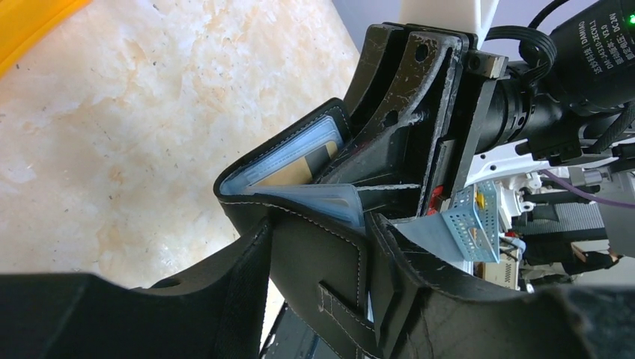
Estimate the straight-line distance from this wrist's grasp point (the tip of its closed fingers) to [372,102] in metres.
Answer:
0.075

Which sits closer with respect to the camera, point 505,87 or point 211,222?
point 505,87

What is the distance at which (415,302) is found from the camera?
68mm

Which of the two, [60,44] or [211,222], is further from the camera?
[211,222]

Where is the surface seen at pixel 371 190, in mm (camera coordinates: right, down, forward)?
(27, 6, 178)

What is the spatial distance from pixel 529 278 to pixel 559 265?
0.374 m

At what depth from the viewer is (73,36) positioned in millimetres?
242

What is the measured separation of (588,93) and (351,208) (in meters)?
0.151

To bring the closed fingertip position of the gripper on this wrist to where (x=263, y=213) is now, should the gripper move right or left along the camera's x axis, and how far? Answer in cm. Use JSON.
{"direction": "left", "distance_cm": 2.6}

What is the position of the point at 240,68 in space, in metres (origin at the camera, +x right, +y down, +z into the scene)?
(-0.096, -0.130, 0.377)

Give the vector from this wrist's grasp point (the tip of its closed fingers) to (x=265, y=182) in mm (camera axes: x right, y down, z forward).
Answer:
(-28, -18, 10)

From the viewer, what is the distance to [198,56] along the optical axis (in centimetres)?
33.2

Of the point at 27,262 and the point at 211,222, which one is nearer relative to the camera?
the point at 27,262

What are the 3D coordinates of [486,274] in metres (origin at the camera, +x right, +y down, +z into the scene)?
(1.454, 0.842, 2.858)

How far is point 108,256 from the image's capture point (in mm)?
231

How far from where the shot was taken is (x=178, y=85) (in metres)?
0.307

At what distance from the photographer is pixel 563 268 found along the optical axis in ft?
11.961

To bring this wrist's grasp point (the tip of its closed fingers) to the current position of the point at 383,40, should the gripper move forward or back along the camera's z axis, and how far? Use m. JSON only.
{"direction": "forward", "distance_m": 0.021}

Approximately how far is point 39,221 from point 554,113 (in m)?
0.344

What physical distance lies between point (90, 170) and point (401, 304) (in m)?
0.248

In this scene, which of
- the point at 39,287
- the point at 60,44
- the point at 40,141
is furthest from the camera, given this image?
the point at 60,44

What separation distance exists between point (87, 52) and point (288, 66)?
0.823 feet

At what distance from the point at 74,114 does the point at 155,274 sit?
0.438ft

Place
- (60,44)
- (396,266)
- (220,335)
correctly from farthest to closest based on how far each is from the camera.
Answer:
(60,44), (396,266), (220,335)

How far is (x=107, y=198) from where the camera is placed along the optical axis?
0.238m

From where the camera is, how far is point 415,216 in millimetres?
187

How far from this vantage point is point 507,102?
0.615 ft
